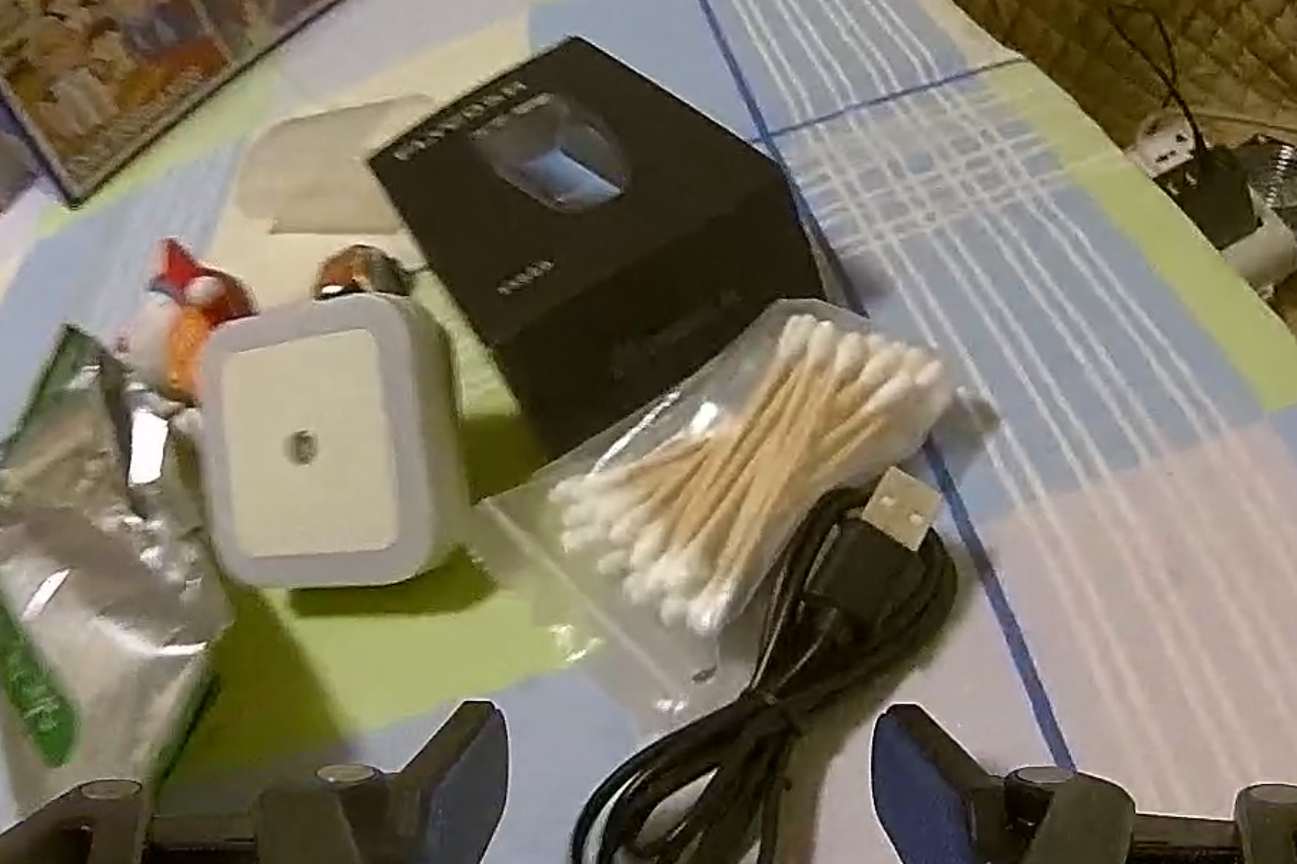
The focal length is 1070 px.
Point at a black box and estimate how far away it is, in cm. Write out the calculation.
Position in the image: (598, 228)
Opposite edges: (460, 308), (735, 136)
Apparent size = sqrt((735 - 460)**2 + (308 - 136)**2) = 324 px
Physical size ~ 7.8 cm
Depth = focal length * physical size / apparent size = 1070 * 7.8 / 324 = 25.8 cm
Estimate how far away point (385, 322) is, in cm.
22.4
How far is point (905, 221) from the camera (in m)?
0.28
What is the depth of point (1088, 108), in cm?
75.0
